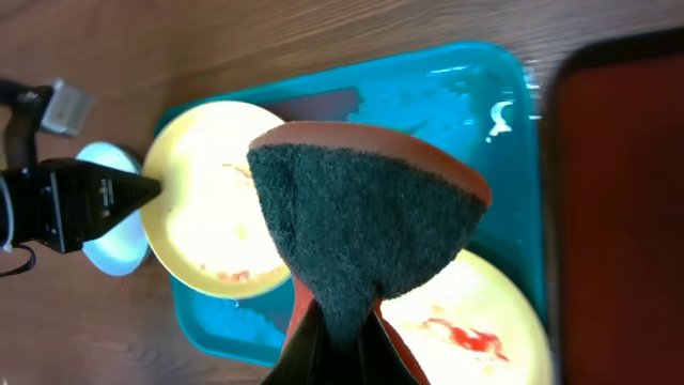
* **viewer distance to the plate at (212, 245):** 0.359 meters
* **the sponge grasp width:** 0.046 meters
* **less depth (the sponge vs the tray):** the sponge
